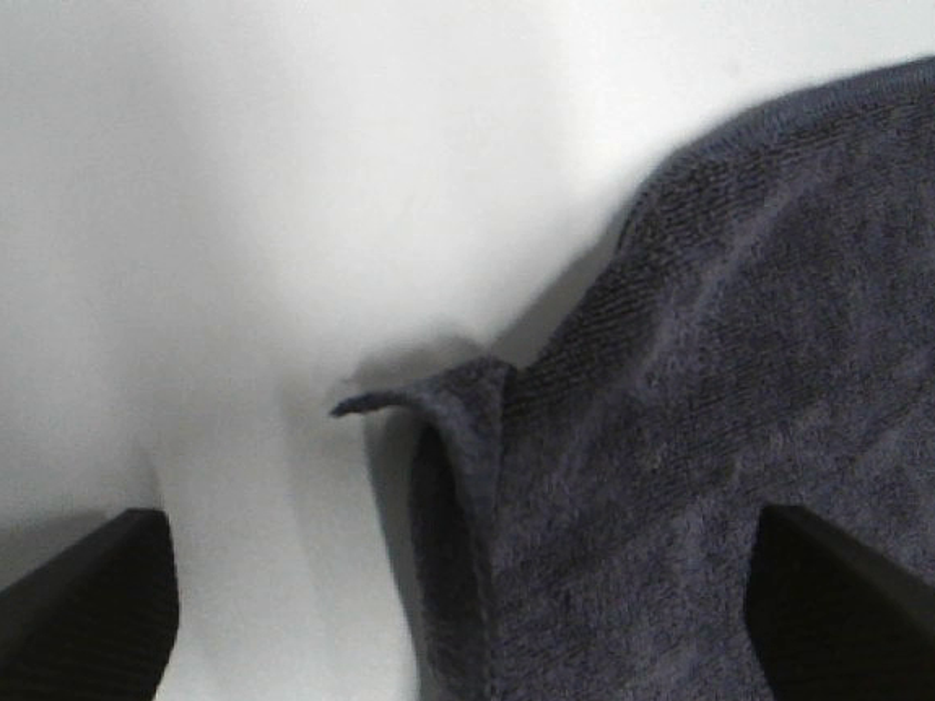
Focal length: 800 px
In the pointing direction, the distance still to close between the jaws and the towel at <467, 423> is 17 mm.
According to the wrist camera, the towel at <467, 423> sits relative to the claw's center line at 16 mm up.
